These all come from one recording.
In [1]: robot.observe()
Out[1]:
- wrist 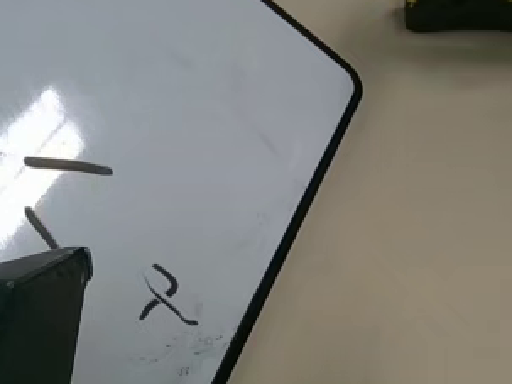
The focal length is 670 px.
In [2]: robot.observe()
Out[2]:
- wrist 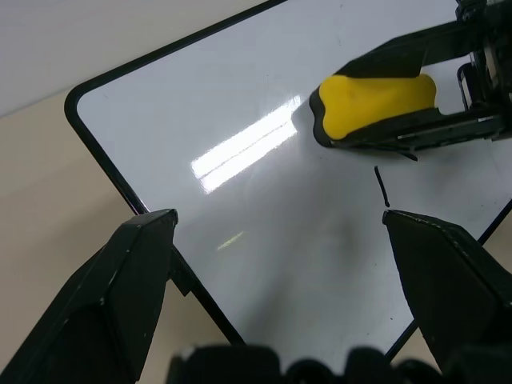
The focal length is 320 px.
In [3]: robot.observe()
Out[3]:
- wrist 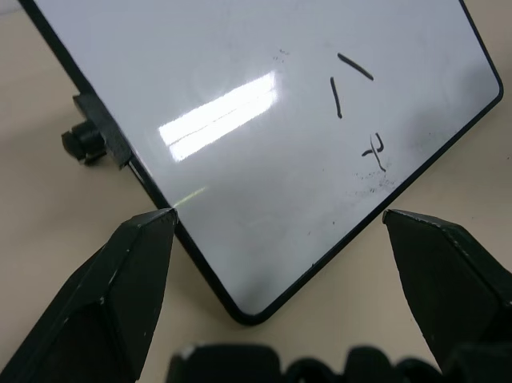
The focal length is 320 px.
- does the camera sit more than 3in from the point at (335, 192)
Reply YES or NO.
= YES.
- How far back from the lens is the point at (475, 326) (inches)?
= 2.5
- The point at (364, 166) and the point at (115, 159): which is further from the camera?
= point at (364, 166)
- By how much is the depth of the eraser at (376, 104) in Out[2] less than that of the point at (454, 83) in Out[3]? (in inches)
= 2.3
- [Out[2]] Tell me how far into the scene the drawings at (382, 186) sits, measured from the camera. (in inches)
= 6.3
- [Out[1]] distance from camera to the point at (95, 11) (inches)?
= 10.4
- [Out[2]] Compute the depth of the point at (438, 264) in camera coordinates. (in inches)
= 3.0
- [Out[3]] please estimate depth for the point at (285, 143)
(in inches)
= 6.1
